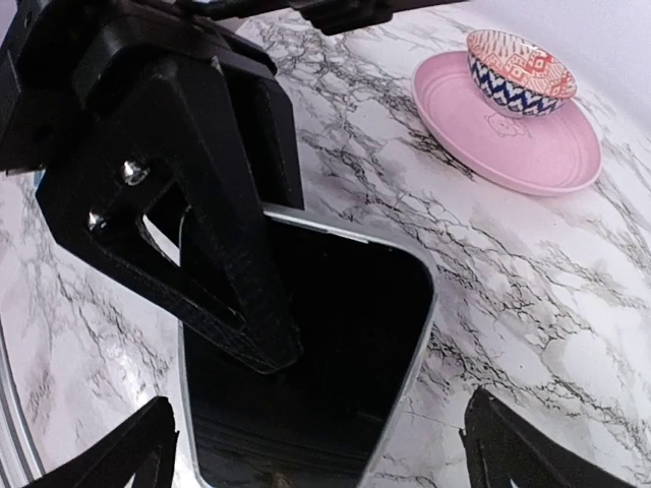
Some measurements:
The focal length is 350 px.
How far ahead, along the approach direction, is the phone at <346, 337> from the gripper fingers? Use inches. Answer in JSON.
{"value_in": 0.4}

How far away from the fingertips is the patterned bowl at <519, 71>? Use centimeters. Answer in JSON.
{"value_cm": 38.6}

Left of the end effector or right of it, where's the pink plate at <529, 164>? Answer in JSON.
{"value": "right"}

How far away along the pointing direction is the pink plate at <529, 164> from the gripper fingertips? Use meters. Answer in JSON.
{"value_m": 0.206}

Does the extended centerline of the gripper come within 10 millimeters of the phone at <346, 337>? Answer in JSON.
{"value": false}

